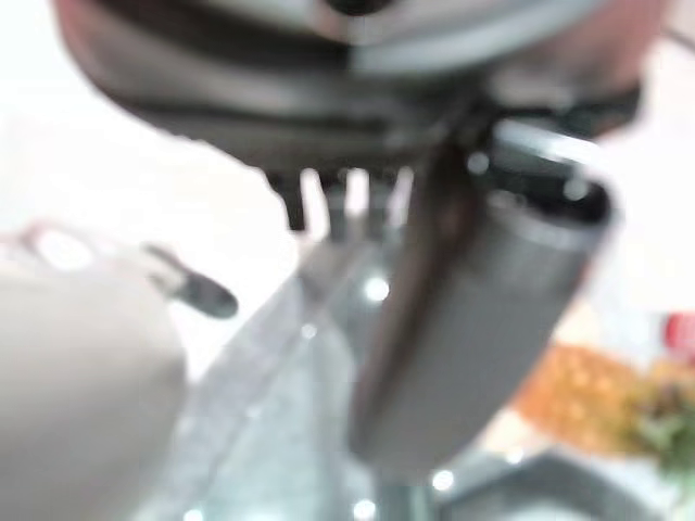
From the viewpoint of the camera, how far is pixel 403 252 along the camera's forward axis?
0.219ft

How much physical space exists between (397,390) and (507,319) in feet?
0.102

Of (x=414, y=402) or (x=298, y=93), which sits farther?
(x=414, y=402)

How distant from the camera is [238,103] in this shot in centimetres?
4.5

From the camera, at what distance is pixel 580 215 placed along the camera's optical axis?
0.052m

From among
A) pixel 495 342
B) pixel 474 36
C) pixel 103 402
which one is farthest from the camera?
pixel 103 402

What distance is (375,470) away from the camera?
3.89 inches

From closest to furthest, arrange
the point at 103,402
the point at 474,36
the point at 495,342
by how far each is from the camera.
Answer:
the point at 474,36 → the point at 495,342 → the point at 103,402

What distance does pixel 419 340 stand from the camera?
0.211 feet

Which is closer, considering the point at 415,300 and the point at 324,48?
the point at 324,48

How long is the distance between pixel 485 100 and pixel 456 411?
2.37 inches

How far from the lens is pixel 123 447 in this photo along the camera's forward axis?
0.087 metres

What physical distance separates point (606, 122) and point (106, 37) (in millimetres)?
69

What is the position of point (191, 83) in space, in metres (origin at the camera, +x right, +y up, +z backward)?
(-0.022, 0.024, -0.043)

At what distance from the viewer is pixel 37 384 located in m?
0.097

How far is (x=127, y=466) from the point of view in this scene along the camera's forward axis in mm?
93

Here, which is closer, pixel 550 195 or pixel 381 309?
pixel 550 195

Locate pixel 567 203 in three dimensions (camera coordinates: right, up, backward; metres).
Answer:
(0.033, 0.011, -0.053)

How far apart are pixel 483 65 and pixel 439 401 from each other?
0.201 ft

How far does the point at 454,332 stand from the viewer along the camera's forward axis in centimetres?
6.0

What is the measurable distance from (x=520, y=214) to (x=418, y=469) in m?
0.076

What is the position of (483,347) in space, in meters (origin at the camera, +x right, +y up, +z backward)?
(0.022, -0.014, -0.060)

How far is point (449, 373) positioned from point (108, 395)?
8.4cm
